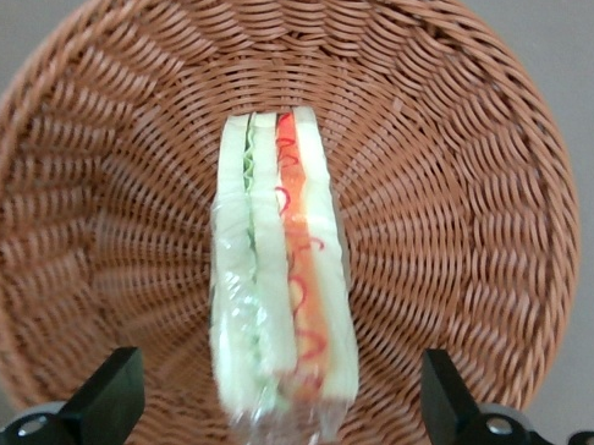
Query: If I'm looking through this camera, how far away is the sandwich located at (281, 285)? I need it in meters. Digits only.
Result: 0.175
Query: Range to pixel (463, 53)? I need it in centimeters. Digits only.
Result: 21.8
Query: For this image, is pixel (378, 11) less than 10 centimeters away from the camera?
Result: nope
